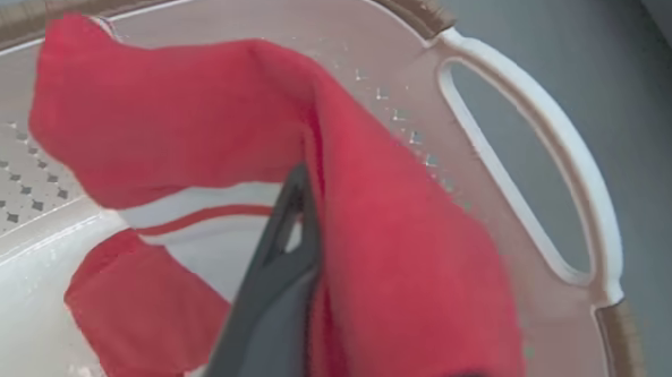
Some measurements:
Between point (x=420, y=25) and point (x=639, y=195), the nearer to the camera turns out to be point (x=420, y=25).
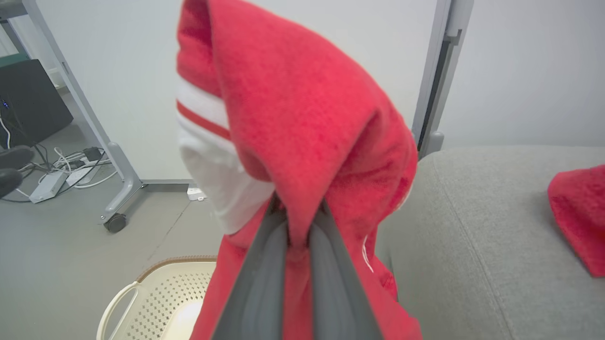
Between point (x=433, y=202) and point (x=47, y=85), the nearer to the camera turns out to be point (x=433, y=202).
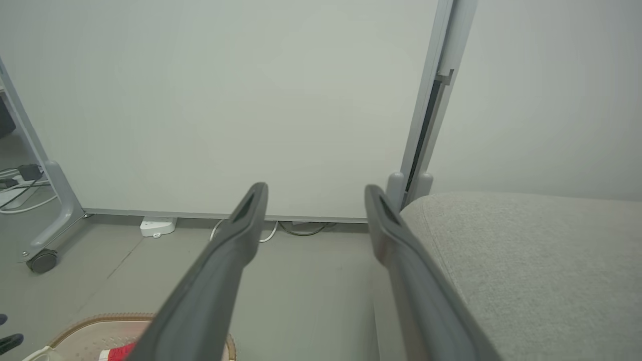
Between point (x=96, y=35) and point (x=292, y=215), the nearer to the camera turns out to be point (x=96, y=35).
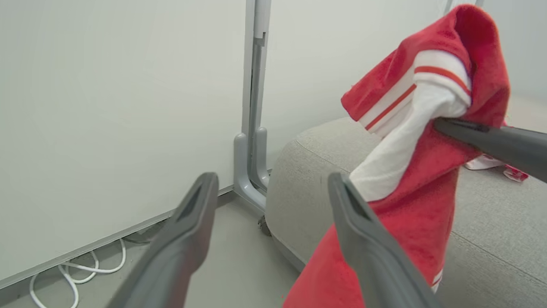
Between point (x=234, y=18) and point (x=302, y=22), the nearer to the camera turns out to be point (x=234, y=18).
